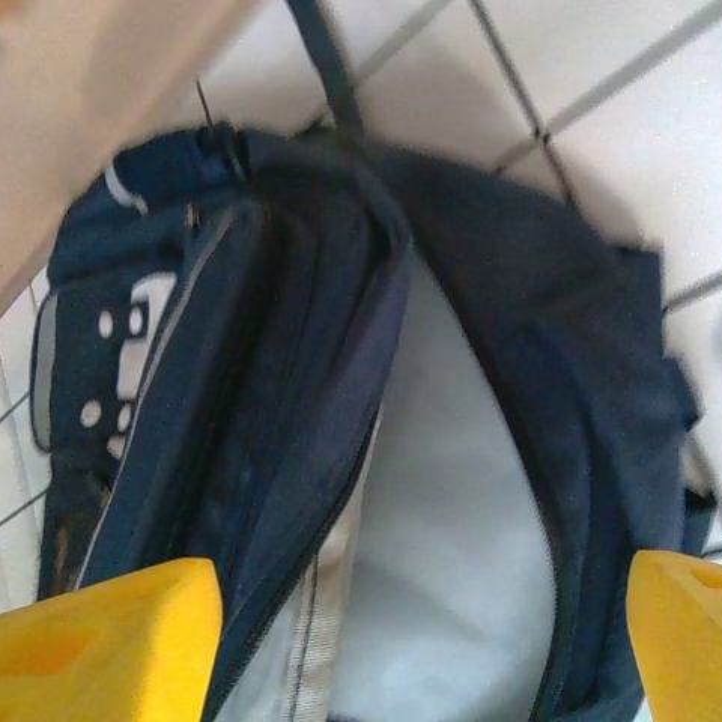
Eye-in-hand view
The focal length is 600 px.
> If you stood in front of the camera facing into its lens, which hand would be on the side of the bag near [218, 322]: left or right?
Right.
> Say the bag near [218, 322] is blown rightward. Does it drift toward the middle or the edge of the image?
The middle.
